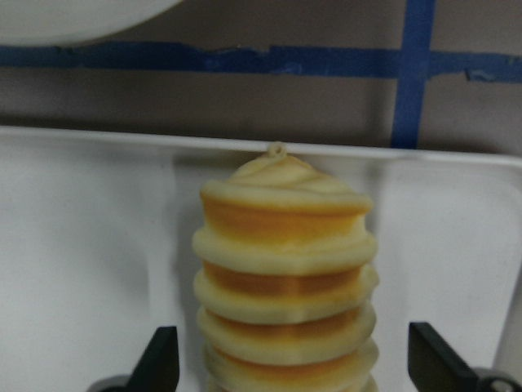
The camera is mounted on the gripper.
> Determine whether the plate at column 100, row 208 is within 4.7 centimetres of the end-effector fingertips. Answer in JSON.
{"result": false}
